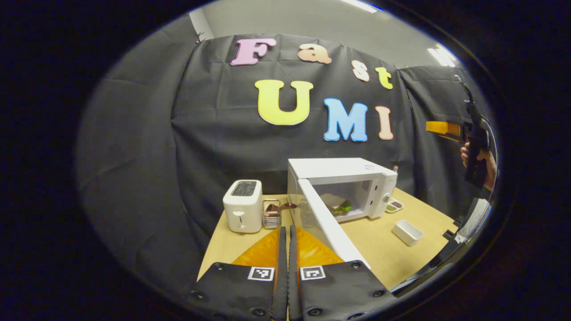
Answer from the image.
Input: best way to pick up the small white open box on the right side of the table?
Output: pinch one side wall gently
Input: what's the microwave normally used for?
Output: It's used for heating food and drinks.
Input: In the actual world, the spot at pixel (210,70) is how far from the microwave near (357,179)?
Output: The distance is about 40.1 inches.
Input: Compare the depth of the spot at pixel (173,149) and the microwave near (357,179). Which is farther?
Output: The spot at pixel (173,149), it's more distant.
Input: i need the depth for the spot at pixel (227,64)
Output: Its depth is about 24.2 inches.
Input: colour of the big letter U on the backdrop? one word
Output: yellow
